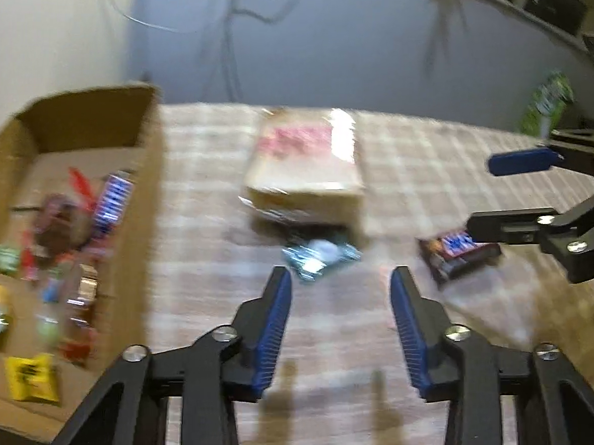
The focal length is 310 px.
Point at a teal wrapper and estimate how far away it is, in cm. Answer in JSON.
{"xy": [322, 256], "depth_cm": 20.6}
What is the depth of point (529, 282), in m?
0.23
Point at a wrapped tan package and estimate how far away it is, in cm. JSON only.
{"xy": [307, 167], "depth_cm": 21.4}
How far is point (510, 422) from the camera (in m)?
0.14
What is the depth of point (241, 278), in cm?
18.5
